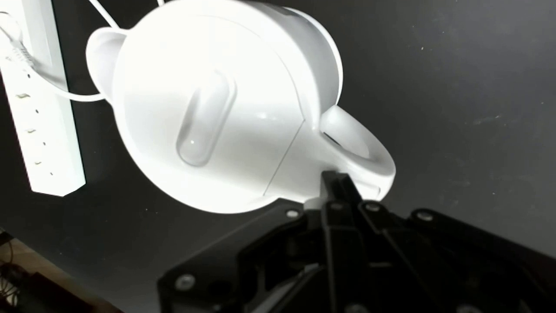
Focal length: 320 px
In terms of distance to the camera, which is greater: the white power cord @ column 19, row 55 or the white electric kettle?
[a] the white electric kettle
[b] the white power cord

b

